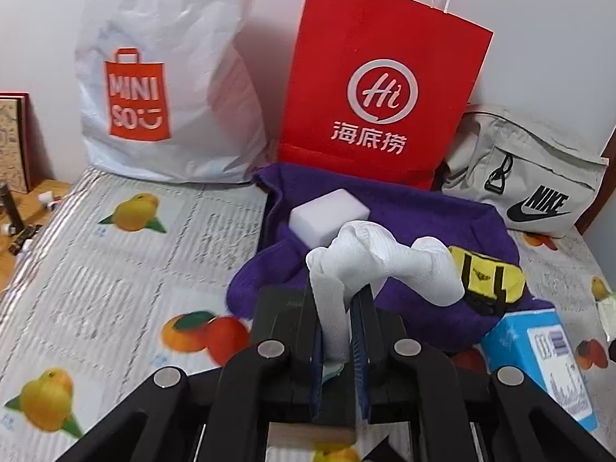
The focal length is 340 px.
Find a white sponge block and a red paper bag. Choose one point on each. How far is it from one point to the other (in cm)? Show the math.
White sponge block: at (329, 212), depth ≈ 37.2 cm
Red paper bag: at (373, 81), depth ≈ 38.1 cm
Difference across the image ≈ 16.4 cm
Depth difference = 38.1 - 37.2 = 0.9 cm
Distance = sqrt(difference across the image^2 + depth difference^2) = sqrt(16.4^2 + 0.9^2) = 16.4 cm
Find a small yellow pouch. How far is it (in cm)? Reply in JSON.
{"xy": [488, 274], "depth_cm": 38.4}
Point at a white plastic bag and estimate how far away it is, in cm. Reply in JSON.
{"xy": [166, 49], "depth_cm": 26.6}
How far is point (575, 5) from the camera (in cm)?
40.9
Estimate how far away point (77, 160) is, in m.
0.544
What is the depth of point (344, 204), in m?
0.390
